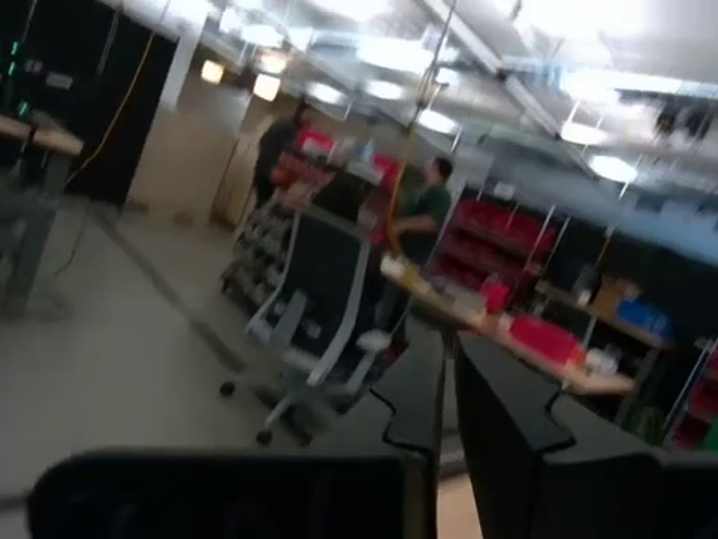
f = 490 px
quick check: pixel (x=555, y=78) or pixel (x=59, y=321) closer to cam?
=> That would be pixel (x=59, y=321).
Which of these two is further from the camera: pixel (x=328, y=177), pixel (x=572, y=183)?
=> Pixel (x=572, y=183) is the farther one.
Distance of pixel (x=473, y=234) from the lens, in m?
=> It's about 4.73 meters away.
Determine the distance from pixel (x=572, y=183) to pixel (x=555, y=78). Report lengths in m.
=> The distance is about 1.23 meters.
